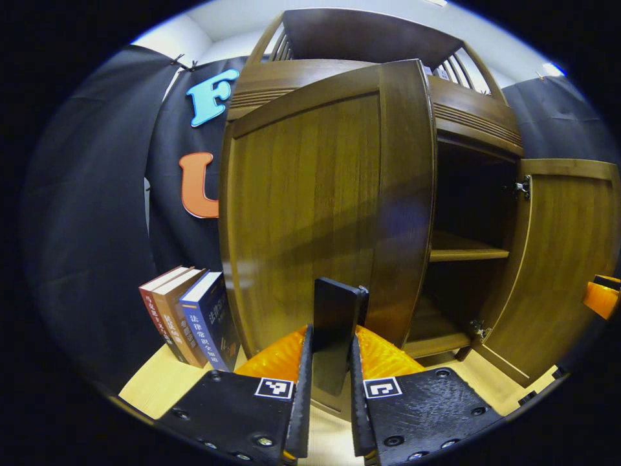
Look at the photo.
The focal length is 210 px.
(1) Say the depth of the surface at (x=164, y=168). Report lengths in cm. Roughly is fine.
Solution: 61 cm.
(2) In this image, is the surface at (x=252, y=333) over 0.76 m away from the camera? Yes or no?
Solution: No.
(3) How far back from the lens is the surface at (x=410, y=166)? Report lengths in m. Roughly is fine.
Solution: 0.11 m.
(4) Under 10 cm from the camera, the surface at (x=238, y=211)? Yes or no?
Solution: No.
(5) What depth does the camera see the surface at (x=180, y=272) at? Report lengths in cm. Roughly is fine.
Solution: 41 cm.
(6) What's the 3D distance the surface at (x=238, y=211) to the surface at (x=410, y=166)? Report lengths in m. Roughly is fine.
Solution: 0.21 m.
